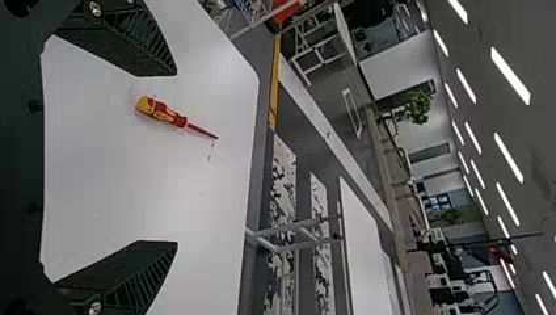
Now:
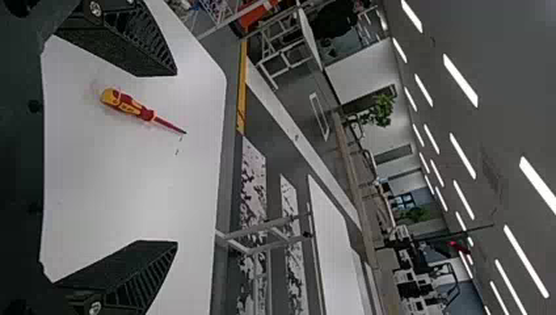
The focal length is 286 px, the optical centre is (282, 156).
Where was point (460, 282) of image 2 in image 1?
[500, 292]
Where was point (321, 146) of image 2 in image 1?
[353, 143]
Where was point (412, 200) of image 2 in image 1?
[448, 201]
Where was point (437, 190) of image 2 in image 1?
[477, 192]
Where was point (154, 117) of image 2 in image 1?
[187, 123]
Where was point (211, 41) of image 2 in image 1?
[244, 40]
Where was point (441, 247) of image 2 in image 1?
[479, 253]
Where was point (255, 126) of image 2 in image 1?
[286, 122]
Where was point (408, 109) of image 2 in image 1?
[448, 106]
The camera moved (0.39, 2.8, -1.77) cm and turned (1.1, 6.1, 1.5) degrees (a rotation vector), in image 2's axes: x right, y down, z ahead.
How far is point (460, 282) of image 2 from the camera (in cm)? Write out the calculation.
Same point in image 1: (500, 292)
Lens distortion: small
Without the rotation = (500, 292) rotated by (-1.1, -6.1, -1.5) degrees = (460, 284)
Shift in y = 284 − 282 = 2 px, too small to triangulate
Depth ≈ 920.0 cm
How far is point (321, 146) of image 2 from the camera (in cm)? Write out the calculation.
Same point in image 1: (353, 143)
Lens distortion: small
Without the rotation = (353, 143) rotated by (-1.1, -6.1, -1.5) degrees = (321, 147)
Shift in y = 147 − 146 = 1 px, too small to triangulate
Depth ≈ 561.3 cm
